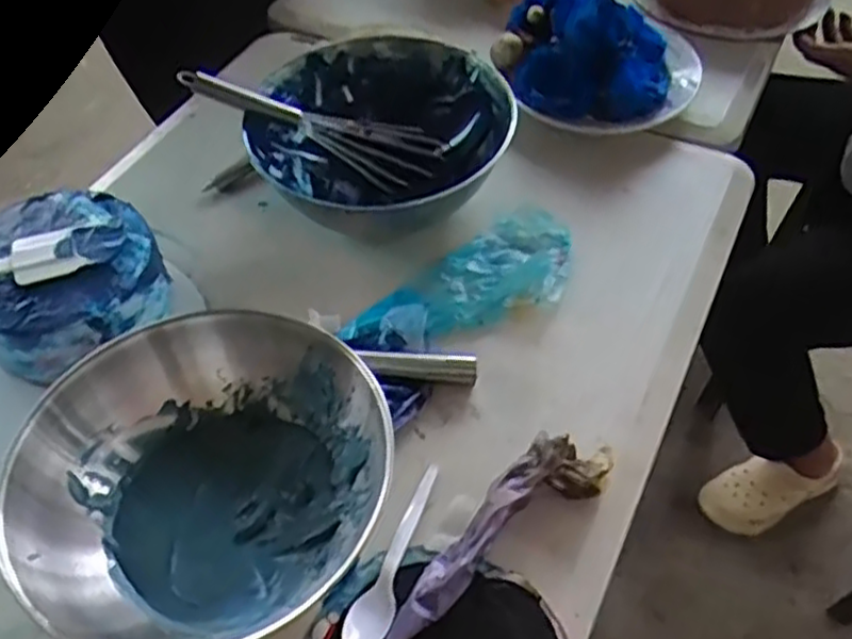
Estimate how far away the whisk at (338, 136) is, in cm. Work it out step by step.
Endpoints: (176, 78), (447, 148)
Real span ≈ 25.9 cm
Span in pixels = √((447 − 176)² + (148 − 78)²) = 280 px
Focal length ≈ 780 px
Depth = focal length × real span / span in pixels = 780 × 25.9 / 280 = 72.2 cm
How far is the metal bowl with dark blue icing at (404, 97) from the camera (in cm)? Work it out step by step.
Endpoints: (241, 126), (517, 126)
Real span ≈ 26.2 cm
Span in pixels = 517 − 241 = 276 px
Depth = focal length × real span / span in pixels = 780 × 26.2 / 276 = 74.0 cm
